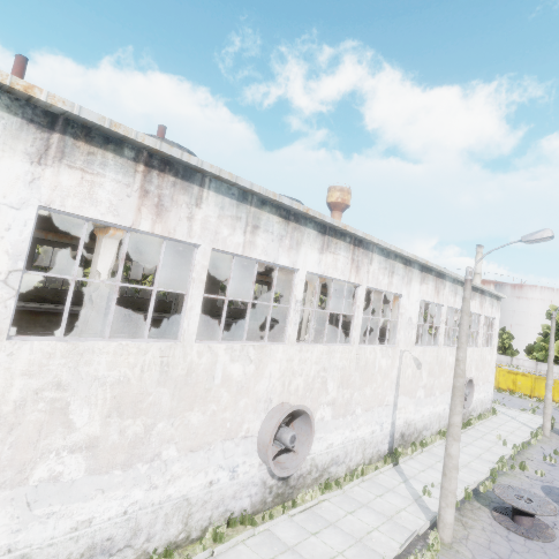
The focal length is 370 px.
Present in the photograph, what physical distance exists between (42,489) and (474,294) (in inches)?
1065

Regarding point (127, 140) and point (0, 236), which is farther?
point (127, 140)

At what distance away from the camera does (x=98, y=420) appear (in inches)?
339

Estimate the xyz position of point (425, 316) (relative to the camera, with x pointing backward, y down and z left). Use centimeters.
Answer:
(-6088, 601, -2463)

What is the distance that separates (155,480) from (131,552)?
5.27 feet

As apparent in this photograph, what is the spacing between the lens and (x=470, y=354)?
26852 mm

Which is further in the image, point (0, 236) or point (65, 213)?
point (65, 213)

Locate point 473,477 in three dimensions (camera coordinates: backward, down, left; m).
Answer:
(-17.41, 9.23, -9.12)

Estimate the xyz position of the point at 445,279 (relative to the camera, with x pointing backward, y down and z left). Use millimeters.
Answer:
(-22544, -51, -10428)

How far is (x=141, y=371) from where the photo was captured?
920cm

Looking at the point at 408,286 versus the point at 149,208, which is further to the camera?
the point at 408,286

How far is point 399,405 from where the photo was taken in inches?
750

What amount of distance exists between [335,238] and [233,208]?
5063mm

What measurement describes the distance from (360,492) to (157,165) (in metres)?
13.8

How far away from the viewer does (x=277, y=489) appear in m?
12.9

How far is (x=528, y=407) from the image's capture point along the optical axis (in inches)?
1406

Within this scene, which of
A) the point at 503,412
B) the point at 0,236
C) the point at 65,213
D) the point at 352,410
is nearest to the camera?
the point at 0,236

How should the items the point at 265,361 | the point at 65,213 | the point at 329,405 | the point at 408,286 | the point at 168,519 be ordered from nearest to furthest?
the point at 65,213
the point at 168,519
the point at 265,361
the point at 329,405
the point at 408,286

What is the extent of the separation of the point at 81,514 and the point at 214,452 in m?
3.43

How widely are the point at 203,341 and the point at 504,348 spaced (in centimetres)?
6284

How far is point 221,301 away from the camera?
1960 inches

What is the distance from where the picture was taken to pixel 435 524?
13.1 metres

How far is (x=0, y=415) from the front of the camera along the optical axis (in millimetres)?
7370
